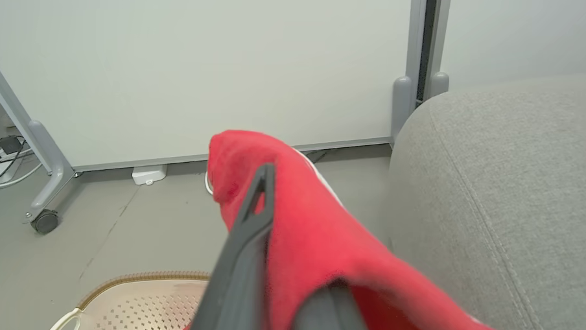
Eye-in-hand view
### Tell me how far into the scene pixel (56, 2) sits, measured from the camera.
Maybe 61.9 centimetres.

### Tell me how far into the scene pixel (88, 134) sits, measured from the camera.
Maybe 83.2 centimetres.

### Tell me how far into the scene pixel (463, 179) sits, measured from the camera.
Maybe 31.7 centimetres.

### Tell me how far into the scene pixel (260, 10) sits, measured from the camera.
Maybe 62.9 centimetres.

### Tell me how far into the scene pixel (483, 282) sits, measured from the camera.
Maybe 24.9 centimetres.

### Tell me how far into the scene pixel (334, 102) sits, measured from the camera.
Maybe 76.0 centimetres.

